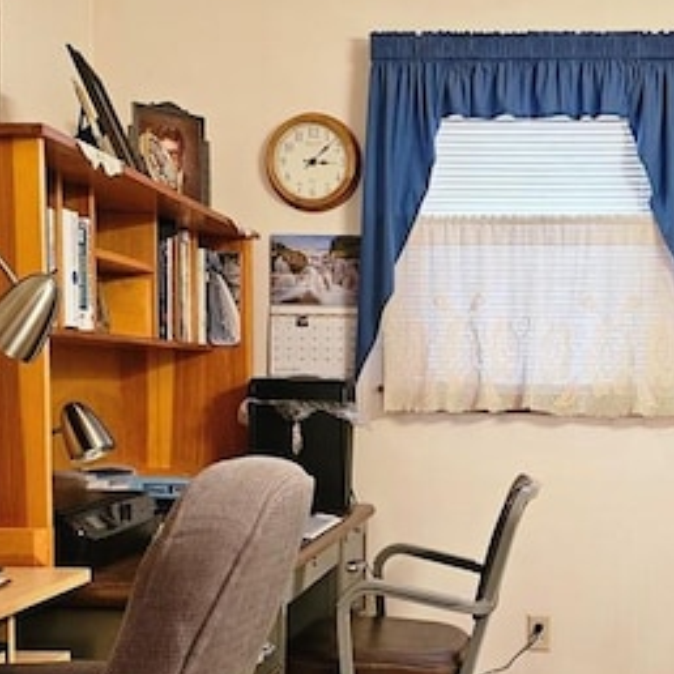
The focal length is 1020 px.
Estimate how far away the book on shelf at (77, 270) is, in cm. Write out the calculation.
Edge pixels: (73, 210), (79, 330)
Actual span ≈ 27.2 cm
Span in pixels = √((79 - 73)² + (330 - 210)²) = 120 px
Distance from the camera = focal length × actual span / span in pixels = 1020 × 27.2 / 120 = 231.2 cm
